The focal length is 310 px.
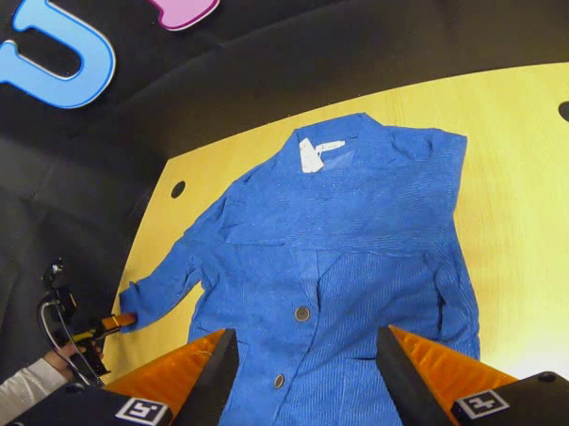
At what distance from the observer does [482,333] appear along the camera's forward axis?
0.789 feet

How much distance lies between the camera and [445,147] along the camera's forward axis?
0.355 m

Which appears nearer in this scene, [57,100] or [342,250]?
[342,250]

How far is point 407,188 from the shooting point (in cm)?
36.8

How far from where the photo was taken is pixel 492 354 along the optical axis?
0.221 meters

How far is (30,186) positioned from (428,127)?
41.66 inches

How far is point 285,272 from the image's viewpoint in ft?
1.400

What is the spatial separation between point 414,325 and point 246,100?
1.803 ft

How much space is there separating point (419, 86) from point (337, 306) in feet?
1.499

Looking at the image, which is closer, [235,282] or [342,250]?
[342,250]

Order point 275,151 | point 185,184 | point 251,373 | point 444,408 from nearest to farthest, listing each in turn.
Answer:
point 444,408 < point 251,373 < point 275,151 < point 185,184

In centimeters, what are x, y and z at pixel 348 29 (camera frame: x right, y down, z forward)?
(9.6, -31.4, 36.9)

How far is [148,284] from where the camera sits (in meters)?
0.618

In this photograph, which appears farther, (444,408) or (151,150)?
(151,150)

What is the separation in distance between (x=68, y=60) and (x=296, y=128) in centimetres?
51.4

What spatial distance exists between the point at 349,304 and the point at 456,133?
12.60 inches

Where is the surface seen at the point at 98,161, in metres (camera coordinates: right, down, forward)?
(-0.607, -0.189, 0.836)

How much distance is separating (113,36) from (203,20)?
6.82 inches

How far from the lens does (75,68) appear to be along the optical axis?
1.404 ft

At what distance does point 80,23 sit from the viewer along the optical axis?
0.325 meters

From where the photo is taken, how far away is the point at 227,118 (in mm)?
651

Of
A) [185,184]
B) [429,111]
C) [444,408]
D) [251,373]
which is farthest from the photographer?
[185,184]

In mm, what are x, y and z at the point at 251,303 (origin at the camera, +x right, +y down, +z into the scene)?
(-50, 154, 431)
